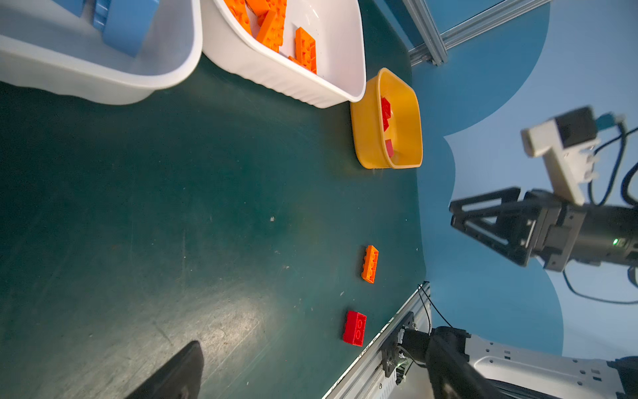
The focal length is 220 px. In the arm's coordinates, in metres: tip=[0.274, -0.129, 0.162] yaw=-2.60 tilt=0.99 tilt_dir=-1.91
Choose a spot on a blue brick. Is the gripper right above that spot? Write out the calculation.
Blue brick: pixel (131, 14)
Where the gripper would land: (182, 286)
Offset right in the picture ≈ -0.053 m
Offset up in the picture ≈ 0.167 m
Picture right, in the arm's axes = (cos(yaw), sin(yaw)) = (cos(-2.60), sin(-2.60)) = (-0.857, -0.516)
Picture up, in the arm's axes = (-sin(yaw), cos(yaw)) = (0.516, -0.857)
Move = offset right × picture right + offset up × picture up = -0.053 × (-0.857, -0.516) + 0.167 × (0.516, -0.857) = (0.132, -0.116) m
Target = tip + move = (0.274, -0.129) + (0.132, -0.116) = (0.406, -0.245) m
Distance to move = √(0.132² + (-0.116)²) = 0.176 m
Lined up (within 0.02 m)? 0.176 ≥ 0.02, so no
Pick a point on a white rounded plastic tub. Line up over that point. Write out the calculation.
White rounded plastic tub: pixel (329, 18)
Where the gripper would land: (182, 286)
Offset right in the picture ≈ 0.175 m
Offset up in the picture ≈ 0.345 m
Picture right, in the arm's axes = (cos(yaw), sin(yaw)) = (cos(-2.60), sin(-2.60)) = (-0.857, -0.516)
Picture up, in the arm's axes = (-sin(yaw), cos(yaw)) = (0.516, -0.857)
Move = offset right × picture right + offset up × picture up = 0.175 × (-0.857, -0.516) + 0.345 × (0.516, -0.857) = (0.028, -0.386) m
Target = tip + move = (0.274, -0.129) + (0.028, -0.386) = (0.302, -0.515) m
Distance to move = √(0.028² + (-0.386)²) = 0.387 m
Already lined up (within 0.02 m)? 0.387 ≥ 0.02, so no
